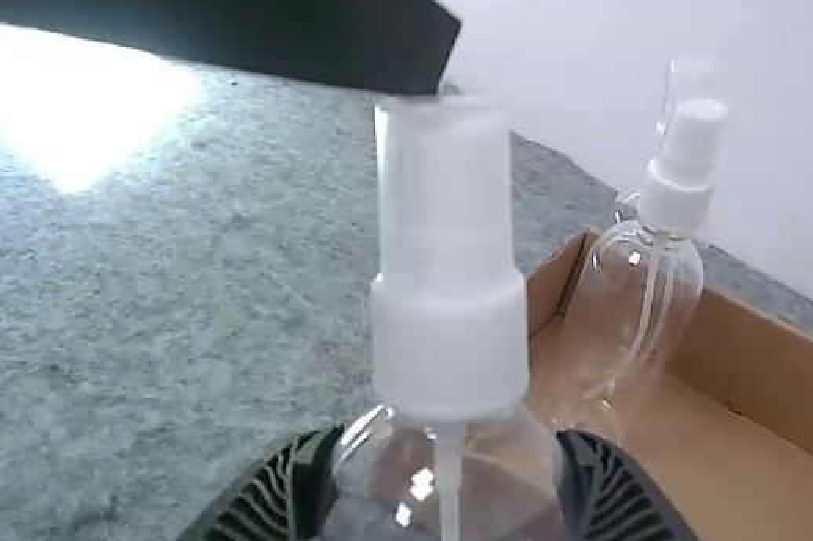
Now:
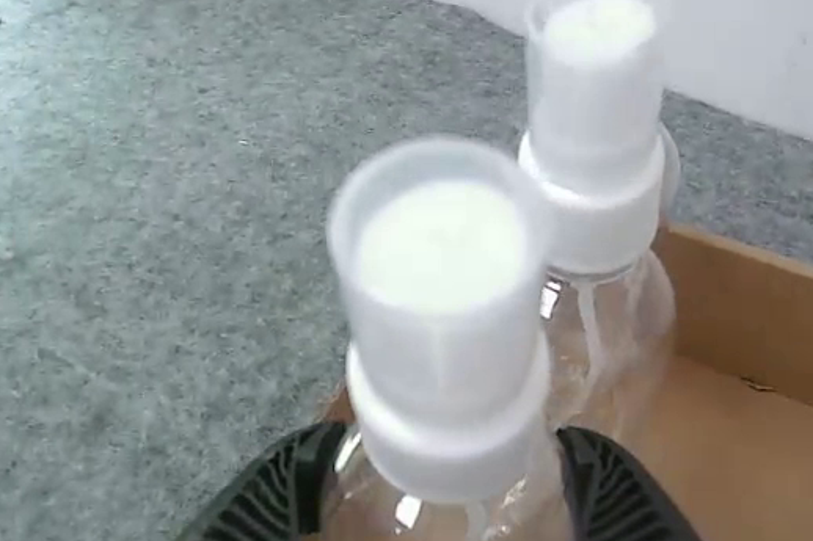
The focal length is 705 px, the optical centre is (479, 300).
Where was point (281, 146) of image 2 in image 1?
hidden
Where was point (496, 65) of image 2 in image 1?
[576, 191]
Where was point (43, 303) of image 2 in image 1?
[264, 247]
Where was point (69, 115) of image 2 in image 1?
[285, 149]
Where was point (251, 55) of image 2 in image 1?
hidden
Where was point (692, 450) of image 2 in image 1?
[682, 431]
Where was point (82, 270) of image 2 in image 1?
[290, 236]
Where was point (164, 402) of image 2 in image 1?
[340, 319]
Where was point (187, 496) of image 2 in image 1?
[352, 370]
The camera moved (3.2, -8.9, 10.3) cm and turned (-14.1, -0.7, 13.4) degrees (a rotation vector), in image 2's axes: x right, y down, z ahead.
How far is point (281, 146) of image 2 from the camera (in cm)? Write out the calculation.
Same point in image 1: hidden, so can't triangulate
Depth by eye ≈ 30.8 cm
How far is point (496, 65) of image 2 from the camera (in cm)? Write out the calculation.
Same point in image 1: (576, 191)
Lens distortion: small
Without the rotation = (576, 191) rotated by (14.1, 0.7, -13.4) degrees = (541, -19)
Parallax in y = -19 - 65 = -84 px
Pixels from centre = -19 - 300 = -319 px
Depth = (focal length × move down - pixels from centre × move ahead) / parallax = (705 × (-8.9) - (-319) × 10.3) / (-84) = (-6274.5 - (-3285.7)) / (-84) = -2988.8 / (-84) = 35.6 cm
